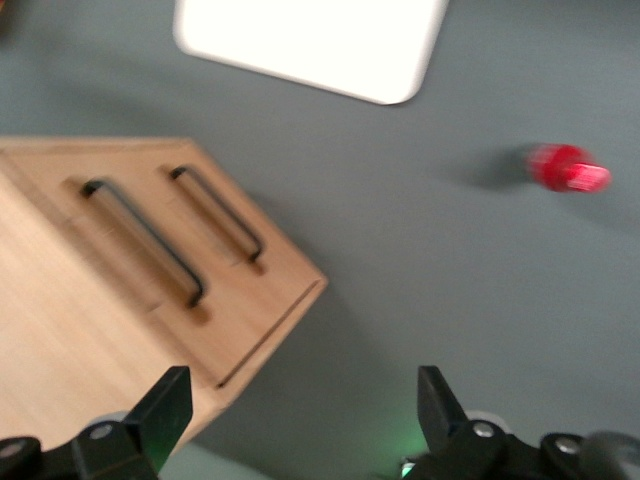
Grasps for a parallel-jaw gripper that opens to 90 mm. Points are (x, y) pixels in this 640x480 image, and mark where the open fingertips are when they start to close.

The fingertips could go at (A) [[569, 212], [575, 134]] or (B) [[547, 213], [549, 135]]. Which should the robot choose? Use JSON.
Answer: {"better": "A", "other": "slips"}

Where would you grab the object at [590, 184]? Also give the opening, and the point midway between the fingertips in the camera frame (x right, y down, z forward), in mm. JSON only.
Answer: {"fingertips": [[556, 195], [592, 151]], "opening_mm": 52, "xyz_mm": [249, -66, 381]}

